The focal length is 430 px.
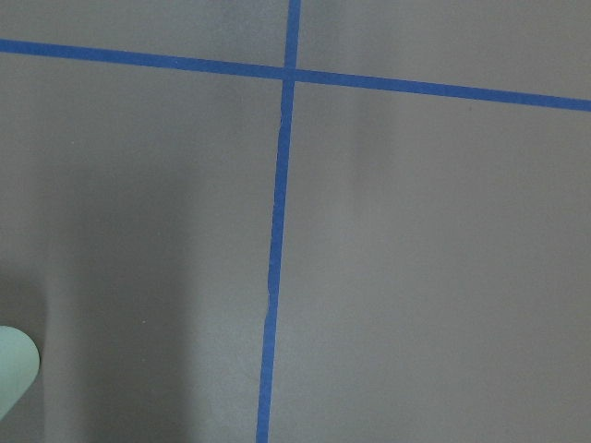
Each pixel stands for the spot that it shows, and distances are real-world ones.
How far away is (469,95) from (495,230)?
0.12m

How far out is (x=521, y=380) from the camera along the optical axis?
1.265 feet

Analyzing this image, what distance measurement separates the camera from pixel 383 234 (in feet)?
1.21

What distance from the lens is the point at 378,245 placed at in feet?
1.21

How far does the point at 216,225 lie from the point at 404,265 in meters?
0.17

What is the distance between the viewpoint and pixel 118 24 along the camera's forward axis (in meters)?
0.34

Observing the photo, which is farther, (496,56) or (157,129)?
(496,56)

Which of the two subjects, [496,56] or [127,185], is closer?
[127,185]

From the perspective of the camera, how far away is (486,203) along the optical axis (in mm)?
377

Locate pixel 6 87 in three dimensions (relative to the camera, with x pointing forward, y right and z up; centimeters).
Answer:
(33.4, -22.8, 10.5)

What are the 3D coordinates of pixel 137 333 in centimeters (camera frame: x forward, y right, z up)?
(35.0, -13.0, -9.3)

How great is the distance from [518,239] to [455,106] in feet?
0.43

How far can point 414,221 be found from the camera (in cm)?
37.1

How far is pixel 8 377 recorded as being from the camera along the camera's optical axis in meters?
0.29

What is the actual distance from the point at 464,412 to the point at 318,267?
18.7 cm

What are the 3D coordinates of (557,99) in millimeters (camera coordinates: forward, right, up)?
(381, 235, 108)

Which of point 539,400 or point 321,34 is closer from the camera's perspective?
point 321,34

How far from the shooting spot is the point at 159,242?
35.0 cm

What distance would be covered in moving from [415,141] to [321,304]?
162 mm

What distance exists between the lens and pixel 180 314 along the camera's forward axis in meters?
0.35
